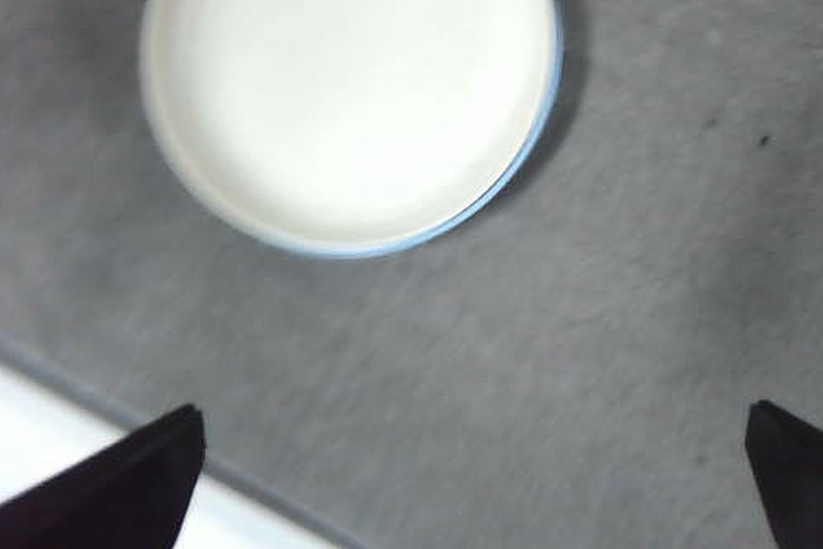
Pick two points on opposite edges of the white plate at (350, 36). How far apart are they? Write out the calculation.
Actual size ≈ 21.4 cm
Opposite edges: (142, 56), (560, 56)
Size in the image = 560 − 142 = 418 px
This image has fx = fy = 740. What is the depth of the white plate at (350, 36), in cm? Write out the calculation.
Distance = focal length × actual size / size in the image = 740 × 21.4 / 418 = 37.9 cm
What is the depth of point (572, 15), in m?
0.370
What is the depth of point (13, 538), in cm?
8.1
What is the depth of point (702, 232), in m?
0.341
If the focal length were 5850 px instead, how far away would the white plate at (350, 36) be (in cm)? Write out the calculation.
Distance = focal length × actual size / size in the image = 5850 × 21.4 / 418 = 299.5 cm
